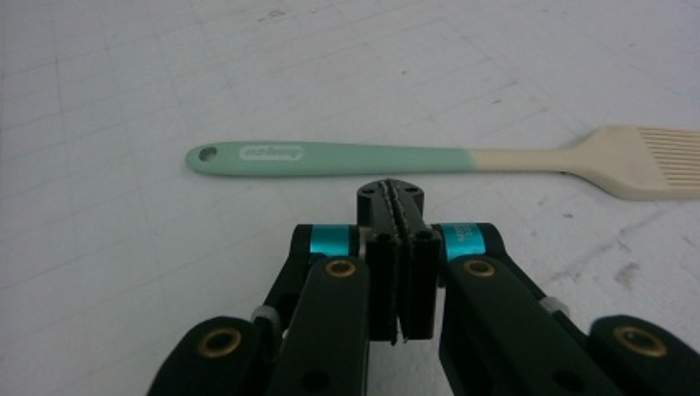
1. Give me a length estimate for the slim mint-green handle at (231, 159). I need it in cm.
Around 11cm long.
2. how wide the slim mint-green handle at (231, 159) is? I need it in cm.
roughly 1cm
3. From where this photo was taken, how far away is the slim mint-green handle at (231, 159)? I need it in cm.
The camera is 13cm from the slim mint-green handle at (231, 159).
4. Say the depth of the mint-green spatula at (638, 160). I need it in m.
Its depth is about 0.14m.
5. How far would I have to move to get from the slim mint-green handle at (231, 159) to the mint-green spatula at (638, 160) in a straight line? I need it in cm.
About 16cm, straight-line.
